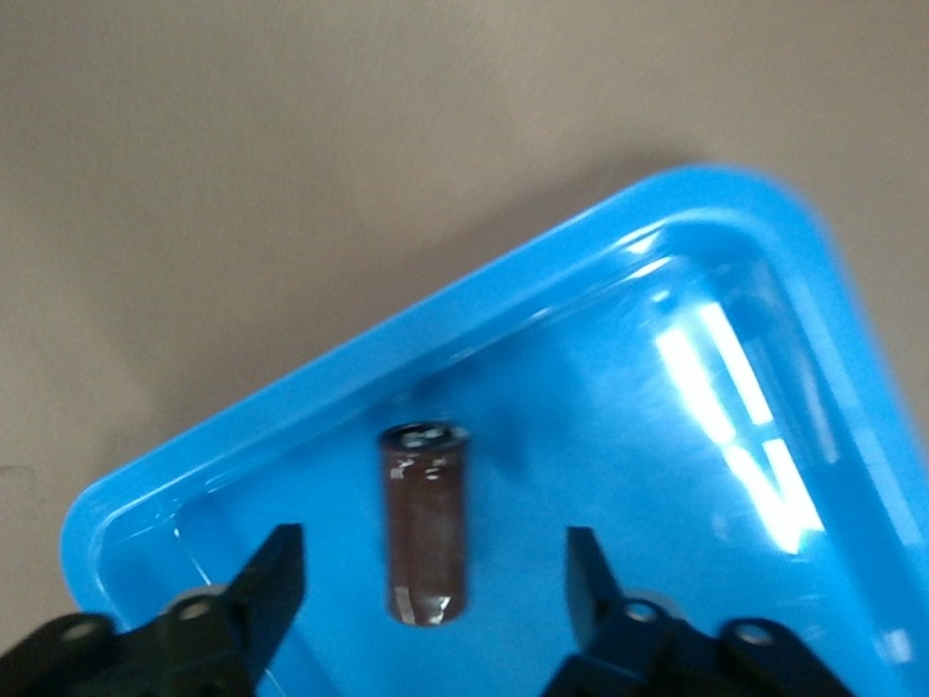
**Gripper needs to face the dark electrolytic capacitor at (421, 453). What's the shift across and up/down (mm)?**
left by 4 and up by 32

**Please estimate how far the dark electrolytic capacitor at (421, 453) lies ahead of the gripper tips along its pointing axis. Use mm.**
7

